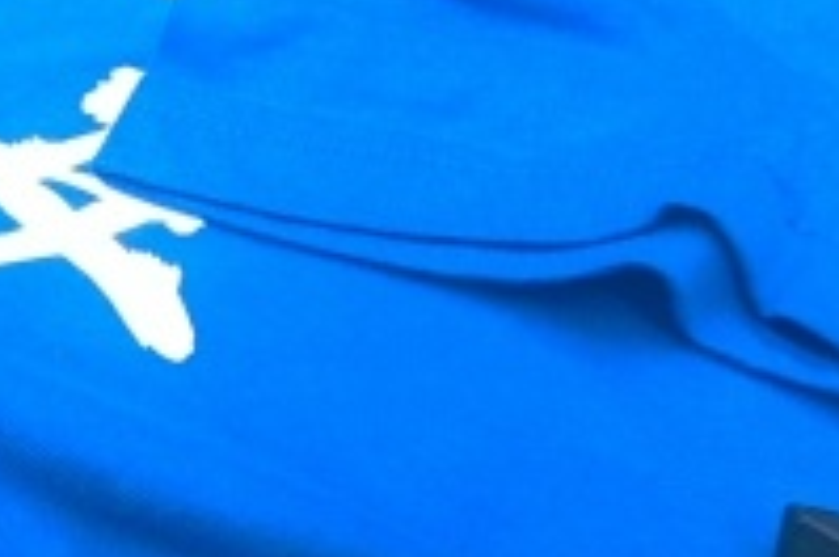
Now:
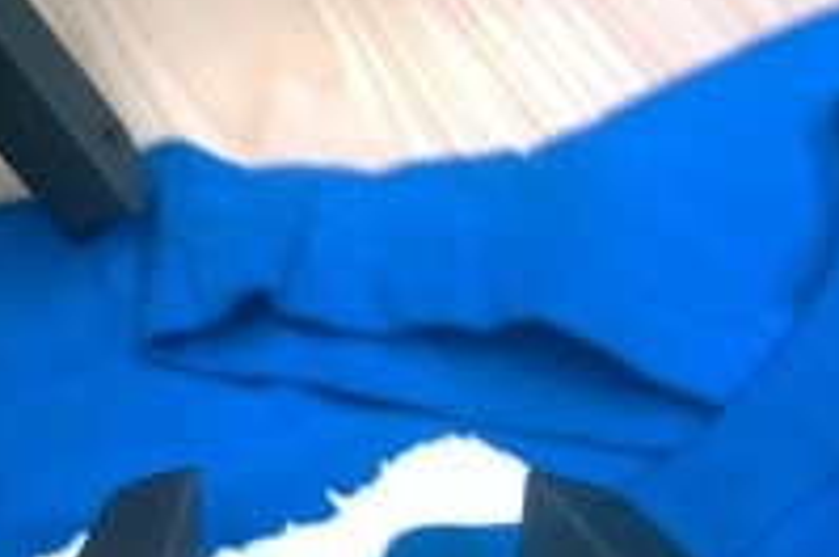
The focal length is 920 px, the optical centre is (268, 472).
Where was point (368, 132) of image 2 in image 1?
out of view
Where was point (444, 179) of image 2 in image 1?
out of view
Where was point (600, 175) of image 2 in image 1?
out of view
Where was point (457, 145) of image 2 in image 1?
out of view
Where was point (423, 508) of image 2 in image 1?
out of view
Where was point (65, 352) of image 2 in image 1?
out of view
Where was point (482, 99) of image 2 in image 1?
out of view
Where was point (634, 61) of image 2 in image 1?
out of view
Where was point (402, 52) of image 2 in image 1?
out of view
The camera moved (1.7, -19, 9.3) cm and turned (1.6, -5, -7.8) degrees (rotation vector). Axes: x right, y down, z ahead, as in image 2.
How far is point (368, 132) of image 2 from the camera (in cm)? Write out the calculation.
Same point in image 1: out of view, so can't triangulate
Depth by eye ≈ 17.1 cm
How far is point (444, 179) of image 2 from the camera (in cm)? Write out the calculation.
Same point in image 1: out of view, so can't triangulate
Depth by eye ≈ 15.2 cm
